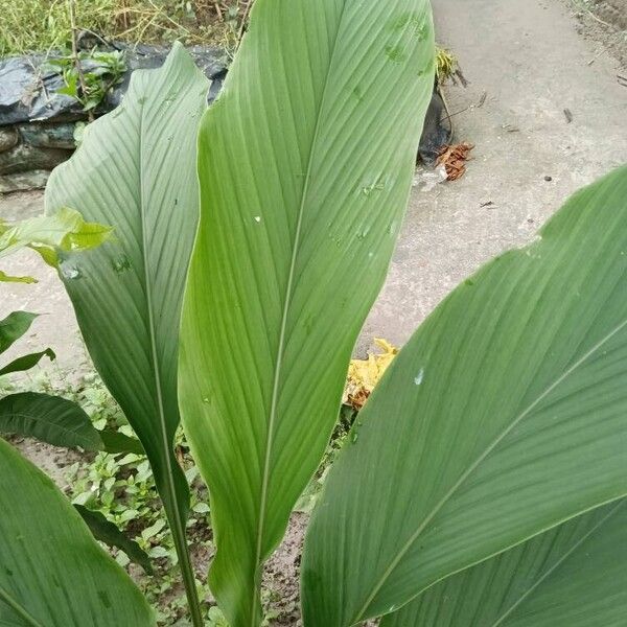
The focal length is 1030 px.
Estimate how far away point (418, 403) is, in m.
1.466
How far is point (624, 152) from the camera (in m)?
2.869
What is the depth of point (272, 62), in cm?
147.9
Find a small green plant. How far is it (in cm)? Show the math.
Pixel: (89, 75)
Endpoints: (63, 79), (125, 69)
Size in the image = √((125 - 63)² + (79 - 69)²) = 63 px
Actual size ≈ 18.0 cm
Depth = focal length · actual size / size in the image = 1030 · 18.0 / 63 = 294.3 cm
